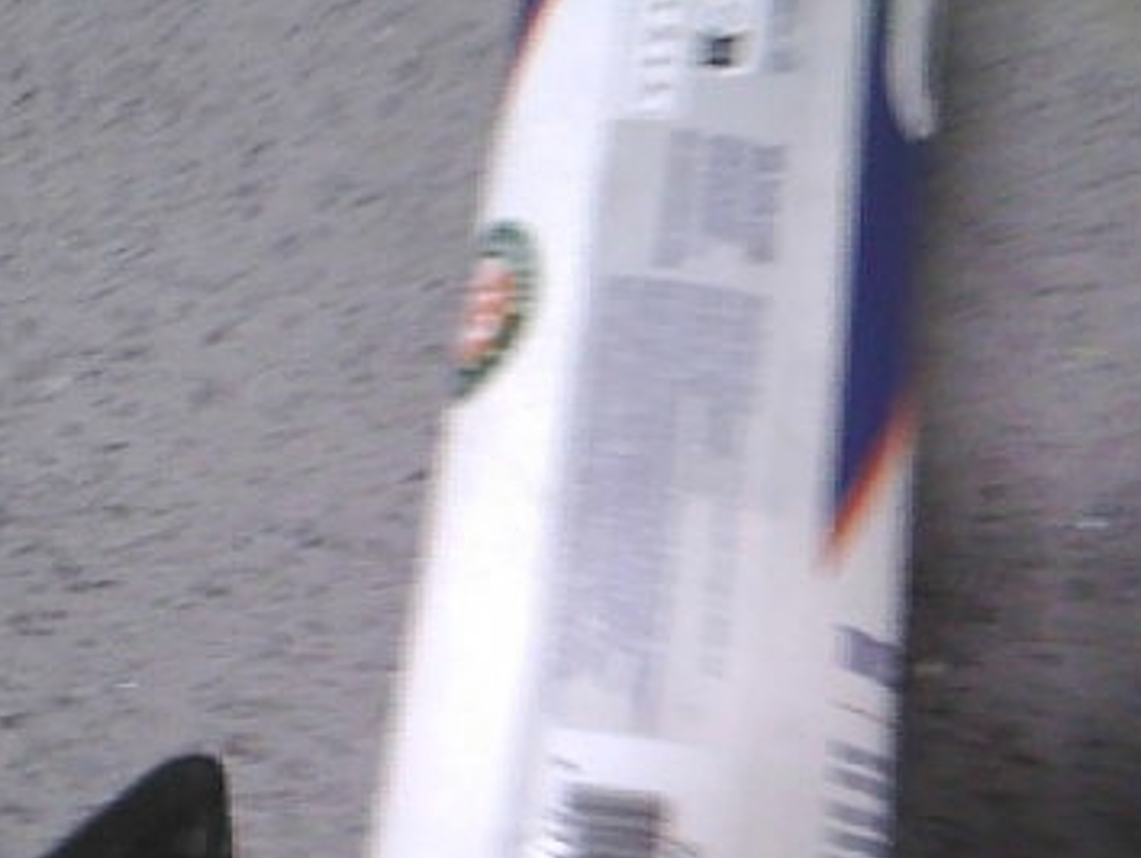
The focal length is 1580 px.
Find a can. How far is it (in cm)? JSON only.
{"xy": [633, 817], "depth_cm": 20.5}
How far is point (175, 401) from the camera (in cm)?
30.9
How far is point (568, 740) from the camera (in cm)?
20.9
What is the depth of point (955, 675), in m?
0.28
